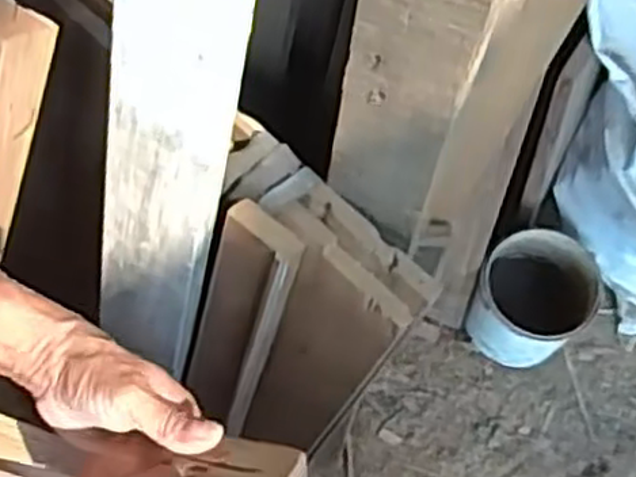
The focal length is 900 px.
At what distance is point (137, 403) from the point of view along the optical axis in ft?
1.734

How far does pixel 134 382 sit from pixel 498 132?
1.902 ft

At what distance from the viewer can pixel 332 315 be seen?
84.3cm

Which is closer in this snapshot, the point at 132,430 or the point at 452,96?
the point at 132,430

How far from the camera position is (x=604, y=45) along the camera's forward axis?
118.3cm

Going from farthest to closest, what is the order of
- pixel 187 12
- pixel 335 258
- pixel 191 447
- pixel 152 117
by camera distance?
pixel 335 258
pixel 152 117
pixel 187 12
pixel 191 447

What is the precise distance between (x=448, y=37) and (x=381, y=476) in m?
0.887

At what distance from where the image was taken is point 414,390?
143.4cm

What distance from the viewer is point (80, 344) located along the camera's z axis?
54.0 centimetres

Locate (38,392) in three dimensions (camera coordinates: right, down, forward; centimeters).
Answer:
(-17.5, 9.7, 55.5)

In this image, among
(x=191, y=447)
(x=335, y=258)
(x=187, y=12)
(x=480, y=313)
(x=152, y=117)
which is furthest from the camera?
(x=480, y=313)

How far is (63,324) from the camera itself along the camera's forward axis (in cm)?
54.7

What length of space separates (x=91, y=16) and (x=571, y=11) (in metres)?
0.454

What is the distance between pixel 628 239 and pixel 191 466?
973 millimetres

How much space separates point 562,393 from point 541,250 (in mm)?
240

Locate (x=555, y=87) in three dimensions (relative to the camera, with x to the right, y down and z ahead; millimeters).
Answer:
(306, -194, 1182)

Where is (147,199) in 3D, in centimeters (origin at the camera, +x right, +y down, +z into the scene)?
(-15.7, -3.5, 82.4)

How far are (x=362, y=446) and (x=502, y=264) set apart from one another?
14.49 inches

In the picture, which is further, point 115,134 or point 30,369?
point 115,134

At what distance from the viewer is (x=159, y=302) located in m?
0.924

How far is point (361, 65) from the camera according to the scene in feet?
2.346

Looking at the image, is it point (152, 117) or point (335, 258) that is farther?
point (335, 258)

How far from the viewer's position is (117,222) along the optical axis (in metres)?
0.867
